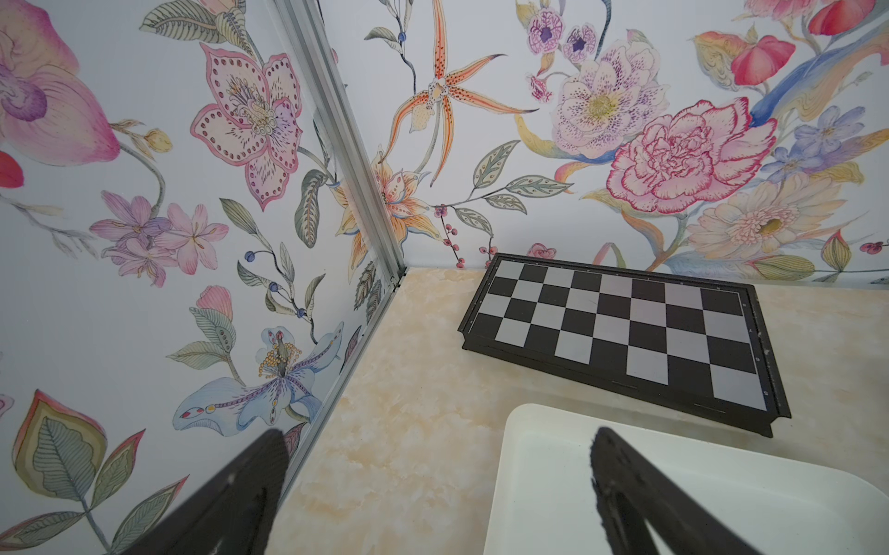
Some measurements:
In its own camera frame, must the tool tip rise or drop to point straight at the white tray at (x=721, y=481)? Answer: Go down.
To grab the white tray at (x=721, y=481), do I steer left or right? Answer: Should be right.
